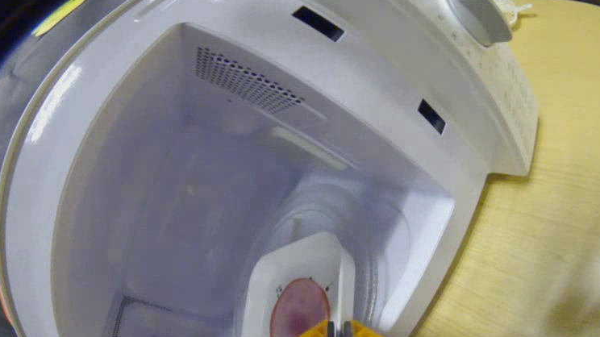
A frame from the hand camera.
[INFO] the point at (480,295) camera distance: 12.5 centimetres
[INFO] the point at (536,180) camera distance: 13.3 centimetres
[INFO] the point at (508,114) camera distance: 10.6 centimetres
